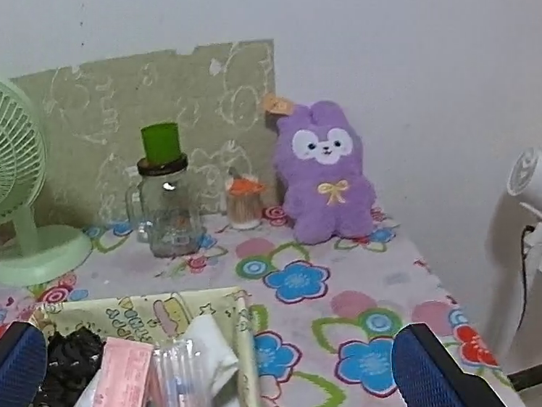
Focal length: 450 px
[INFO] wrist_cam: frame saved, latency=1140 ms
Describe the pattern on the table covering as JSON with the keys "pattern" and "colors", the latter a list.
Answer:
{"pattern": "floral", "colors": ["blue", "red", "pink", "green"]}
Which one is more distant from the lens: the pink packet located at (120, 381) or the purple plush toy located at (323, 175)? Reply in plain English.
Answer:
Of the pink packet located at (120, 381) and the purple plush toy located at (323, 175), the one farther from the camera is the purple plush toy.
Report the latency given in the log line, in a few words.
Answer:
1140 ms
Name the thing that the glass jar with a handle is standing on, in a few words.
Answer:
the flowered tablecloth
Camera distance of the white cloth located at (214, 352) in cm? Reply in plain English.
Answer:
From the lens, the white cloth located at (214, 352) is about 33.3 cm away.
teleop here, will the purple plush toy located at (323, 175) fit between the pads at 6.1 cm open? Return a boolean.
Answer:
False
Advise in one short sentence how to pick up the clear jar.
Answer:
Grip the glass jar gently but firmly around its body and keep it upright.
